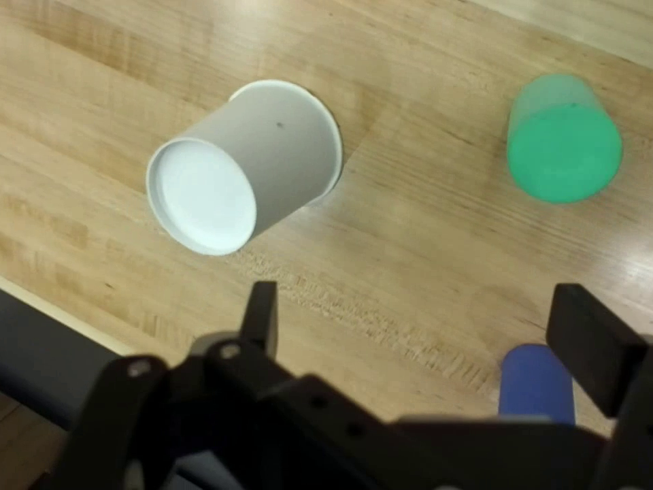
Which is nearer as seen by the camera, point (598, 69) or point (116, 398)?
point (116, 398)

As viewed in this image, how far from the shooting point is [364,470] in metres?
0.073

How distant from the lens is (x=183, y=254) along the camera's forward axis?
0.363 metres

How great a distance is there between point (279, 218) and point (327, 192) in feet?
0.197

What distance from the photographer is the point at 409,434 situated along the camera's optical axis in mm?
85

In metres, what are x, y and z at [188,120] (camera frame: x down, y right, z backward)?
(-0.079, -0.087, -0.313)

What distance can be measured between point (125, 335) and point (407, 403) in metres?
0.242

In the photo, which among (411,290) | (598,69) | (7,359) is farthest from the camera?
(7,359)

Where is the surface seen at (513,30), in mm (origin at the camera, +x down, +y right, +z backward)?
(-101, 88, -236)

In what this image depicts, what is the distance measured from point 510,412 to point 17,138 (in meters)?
0.383

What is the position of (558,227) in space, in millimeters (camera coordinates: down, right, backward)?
(-9, 122, -263)

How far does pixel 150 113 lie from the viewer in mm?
321

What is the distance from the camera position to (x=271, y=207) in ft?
0.755

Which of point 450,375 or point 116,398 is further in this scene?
point 450,375

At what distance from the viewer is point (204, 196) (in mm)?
226

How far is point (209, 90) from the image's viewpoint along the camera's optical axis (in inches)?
11.80

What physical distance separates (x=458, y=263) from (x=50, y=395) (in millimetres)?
2476

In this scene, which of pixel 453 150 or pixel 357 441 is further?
pixel 453 150

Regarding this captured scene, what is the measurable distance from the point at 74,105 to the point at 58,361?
6.917 feet

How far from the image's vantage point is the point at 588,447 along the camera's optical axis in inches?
3.43

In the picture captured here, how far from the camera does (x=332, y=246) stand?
315 millimetres

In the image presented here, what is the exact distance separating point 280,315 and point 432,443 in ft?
0.903

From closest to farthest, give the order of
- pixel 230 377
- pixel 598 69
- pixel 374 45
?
pixel 230 377
pixel 598 69
pixel 374 45
